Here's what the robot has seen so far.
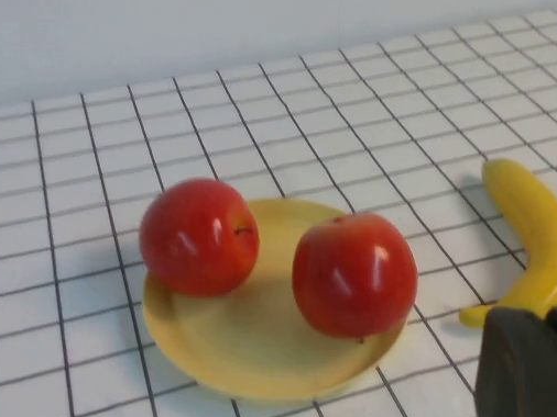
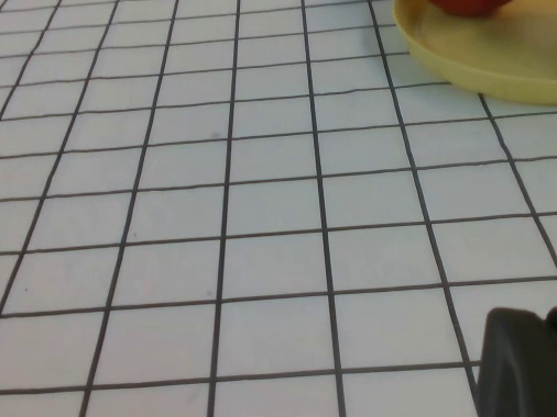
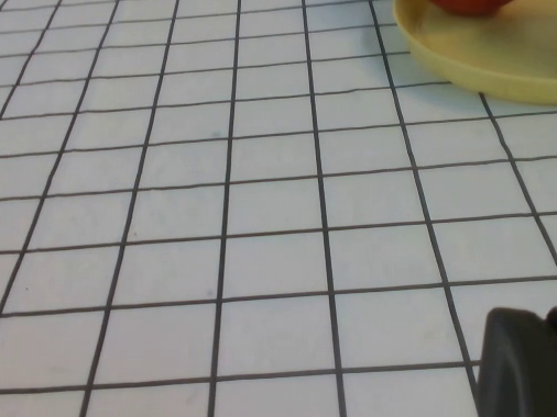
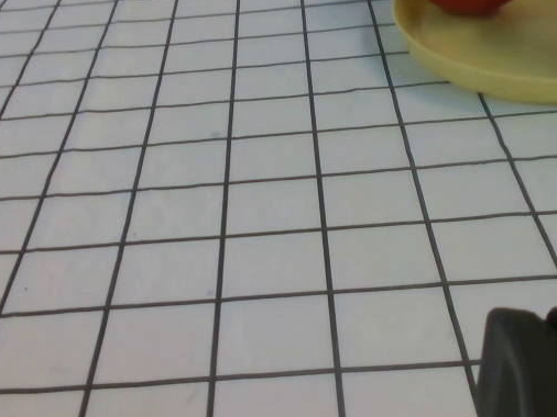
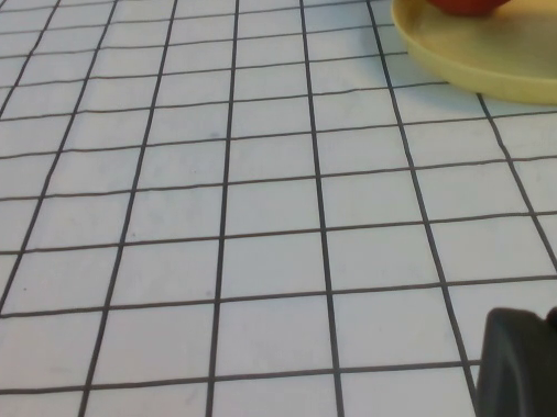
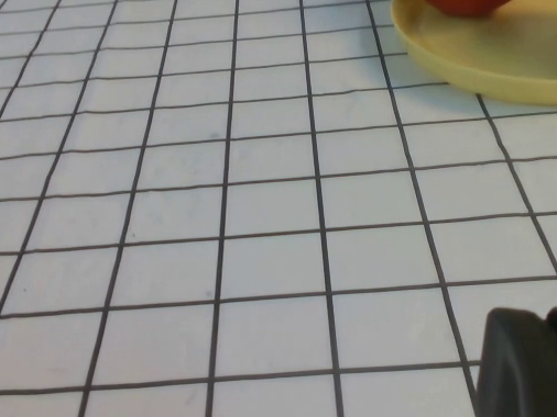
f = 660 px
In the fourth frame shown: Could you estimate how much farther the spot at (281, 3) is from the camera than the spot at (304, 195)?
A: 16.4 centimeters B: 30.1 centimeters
A
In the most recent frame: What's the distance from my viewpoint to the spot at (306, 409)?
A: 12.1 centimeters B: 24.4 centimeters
B
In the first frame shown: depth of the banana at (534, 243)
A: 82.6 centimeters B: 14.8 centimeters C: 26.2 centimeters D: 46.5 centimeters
D
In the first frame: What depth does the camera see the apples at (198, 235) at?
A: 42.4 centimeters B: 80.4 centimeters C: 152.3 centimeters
A
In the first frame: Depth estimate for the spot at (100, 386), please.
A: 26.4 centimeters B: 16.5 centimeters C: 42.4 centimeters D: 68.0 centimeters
C
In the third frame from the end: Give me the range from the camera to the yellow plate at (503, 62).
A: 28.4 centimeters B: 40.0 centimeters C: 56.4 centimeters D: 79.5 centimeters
B
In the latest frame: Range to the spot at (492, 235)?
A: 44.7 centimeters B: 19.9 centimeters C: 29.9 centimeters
C
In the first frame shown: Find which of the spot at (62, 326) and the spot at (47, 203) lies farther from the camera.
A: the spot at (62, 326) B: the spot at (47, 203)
B
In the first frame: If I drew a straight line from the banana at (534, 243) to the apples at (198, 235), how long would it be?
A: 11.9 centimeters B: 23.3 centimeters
B
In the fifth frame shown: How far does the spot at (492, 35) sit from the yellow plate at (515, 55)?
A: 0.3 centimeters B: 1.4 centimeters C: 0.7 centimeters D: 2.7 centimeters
D
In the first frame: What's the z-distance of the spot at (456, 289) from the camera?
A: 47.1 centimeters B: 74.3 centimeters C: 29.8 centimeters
A
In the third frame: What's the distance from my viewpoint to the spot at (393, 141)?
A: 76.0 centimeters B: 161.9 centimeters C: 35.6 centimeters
C
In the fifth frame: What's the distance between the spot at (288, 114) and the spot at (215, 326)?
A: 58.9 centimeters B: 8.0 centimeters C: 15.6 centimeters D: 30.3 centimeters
C
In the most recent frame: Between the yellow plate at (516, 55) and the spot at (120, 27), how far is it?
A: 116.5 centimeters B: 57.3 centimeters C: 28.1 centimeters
C
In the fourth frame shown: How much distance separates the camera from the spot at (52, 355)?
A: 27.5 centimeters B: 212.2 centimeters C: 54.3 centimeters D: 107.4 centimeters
A
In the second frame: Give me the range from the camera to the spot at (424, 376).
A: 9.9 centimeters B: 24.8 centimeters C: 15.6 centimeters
B
